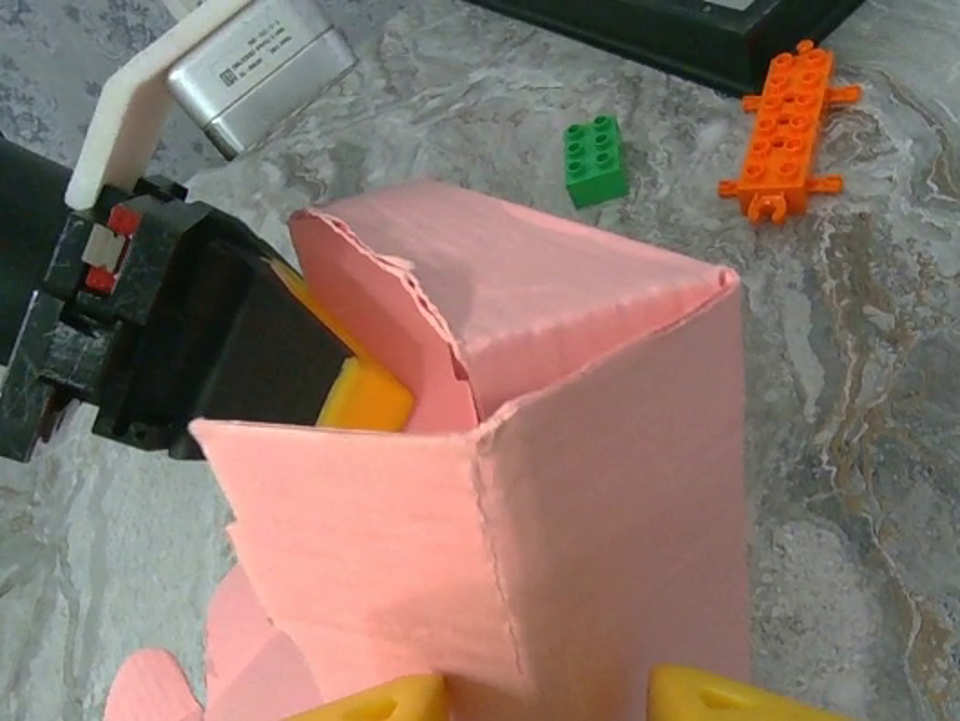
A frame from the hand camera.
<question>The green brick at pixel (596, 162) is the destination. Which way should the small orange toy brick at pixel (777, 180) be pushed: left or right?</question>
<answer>Left.</answer>
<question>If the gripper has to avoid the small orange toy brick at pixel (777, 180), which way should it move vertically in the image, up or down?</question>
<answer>Down.</answer>
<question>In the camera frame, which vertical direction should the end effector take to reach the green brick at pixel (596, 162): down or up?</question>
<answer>Up.</answer>
